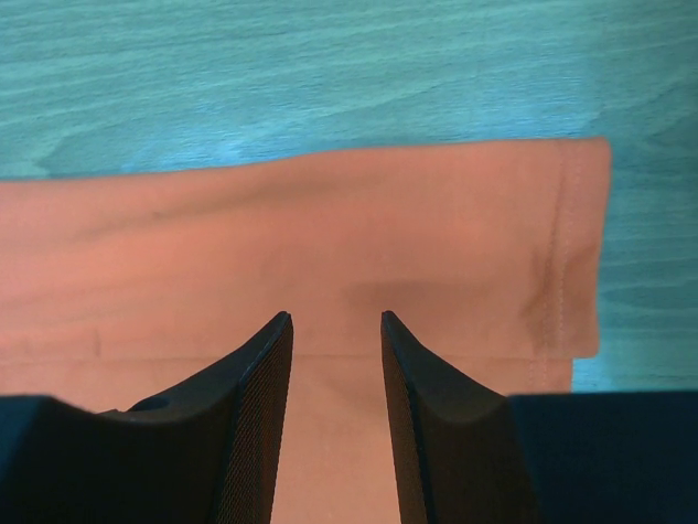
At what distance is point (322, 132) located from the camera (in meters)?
0.191

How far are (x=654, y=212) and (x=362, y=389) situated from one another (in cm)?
14.5

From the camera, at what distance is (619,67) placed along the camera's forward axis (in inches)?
6.63

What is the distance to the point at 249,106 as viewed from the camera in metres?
0.194

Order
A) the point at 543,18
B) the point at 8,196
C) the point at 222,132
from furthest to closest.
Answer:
the point at 8,196, the point at 222,132, the point at 543,18

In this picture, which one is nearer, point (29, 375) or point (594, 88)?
point (594, 88)

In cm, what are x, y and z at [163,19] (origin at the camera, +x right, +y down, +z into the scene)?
(-8.3, -10.9, 19.5)

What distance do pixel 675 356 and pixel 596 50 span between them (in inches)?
5.12

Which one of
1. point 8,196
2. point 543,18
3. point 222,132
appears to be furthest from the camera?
point 8,196

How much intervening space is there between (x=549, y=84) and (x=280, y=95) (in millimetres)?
112

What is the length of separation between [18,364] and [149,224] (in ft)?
0.374

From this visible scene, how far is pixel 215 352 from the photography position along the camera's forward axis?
0.214 metres

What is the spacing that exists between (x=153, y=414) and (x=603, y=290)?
0.179 metres

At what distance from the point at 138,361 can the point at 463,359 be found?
16.2 cm

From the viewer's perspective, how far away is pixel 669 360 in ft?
0.594

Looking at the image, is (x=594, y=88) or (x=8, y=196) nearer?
(x=594, y=88)

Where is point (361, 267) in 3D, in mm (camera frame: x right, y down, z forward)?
(5, 2, 196)

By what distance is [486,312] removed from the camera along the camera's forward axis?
0.619 ft

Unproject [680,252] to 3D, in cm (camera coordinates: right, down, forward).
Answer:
(13.5, -0.4, 17.5)

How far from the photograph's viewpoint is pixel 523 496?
33 millimetres

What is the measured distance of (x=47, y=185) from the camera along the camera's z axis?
8.50 inches

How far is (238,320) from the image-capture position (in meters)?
0.209

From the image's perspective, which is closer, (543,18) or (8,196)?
(543,18)
